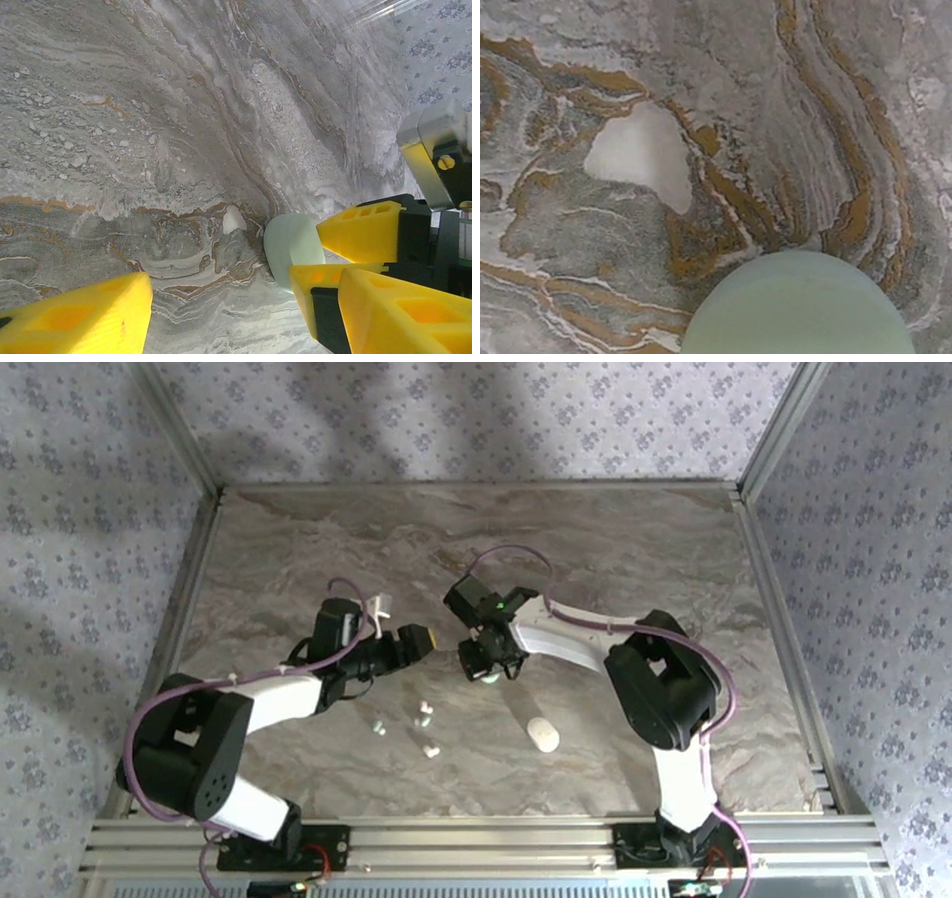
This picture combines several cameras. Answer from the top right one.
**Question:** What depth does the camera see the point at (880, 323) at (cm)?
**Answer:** Looks like 8.5 cm.

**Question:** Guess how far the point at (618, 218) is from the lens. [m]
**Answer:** 0.110 m from the camera.

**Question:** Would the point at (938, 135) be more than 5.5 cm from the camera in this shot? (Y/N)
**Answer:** Y

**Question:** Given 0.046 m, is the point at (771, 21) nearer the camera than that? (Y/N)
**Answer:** N

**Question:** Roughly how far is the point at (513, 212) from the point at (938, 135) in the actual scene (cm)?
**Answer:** Around 8.3 cm.

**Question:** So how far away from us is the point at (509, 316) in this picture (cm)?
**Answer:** It's about 11.6 cm away.

